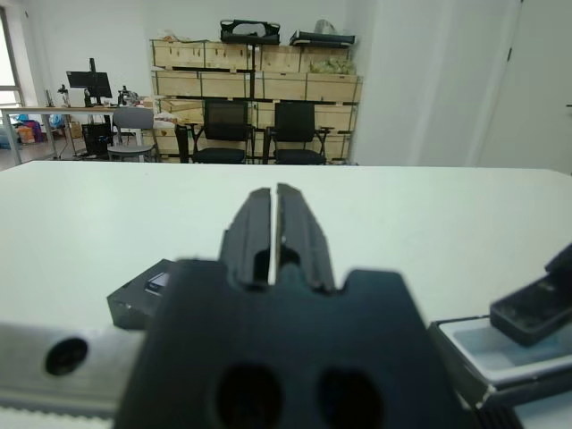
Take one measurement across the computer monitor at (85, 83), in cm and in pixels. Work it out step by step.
Real size: about 41.9 cm
Opposite edges: (70, 83), (109, 85)
Size in pixels = sqrt((109 - 70)^2 + (85 - 83)^2) = 39 px
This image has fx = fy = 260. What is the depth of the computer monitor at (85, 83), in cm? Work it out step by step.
Depth = focal length * real size / size in pixels = 260 * 41.9 / 39 = 279.3 cm
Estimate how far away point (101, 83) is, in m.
2.947
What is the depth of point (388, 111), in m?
2.499
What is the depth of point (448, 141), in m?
2.464
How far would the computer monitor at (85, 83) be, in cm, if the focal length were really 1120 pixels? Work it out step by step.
Depth = focal length * real size / size in pixels = 1120 * 41.9 / 39 = 1203.3 cm
